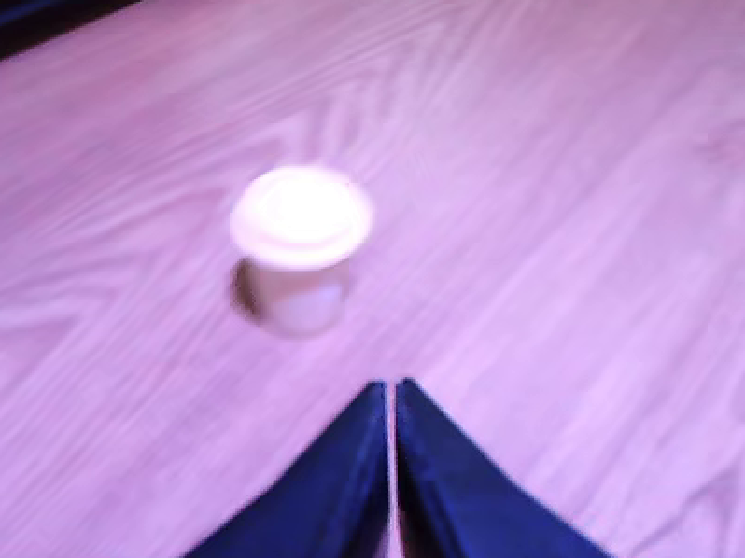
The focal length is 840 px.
### What is the true length of the cup at 301,221, not its size in pixels?
4.7 cm

### Check whether the cup at 301,221 measures more than 2.2 cm from side to side. (Y/N)
Y

### For this image, determine the depth of the cup at 301,221.
22.4 cm

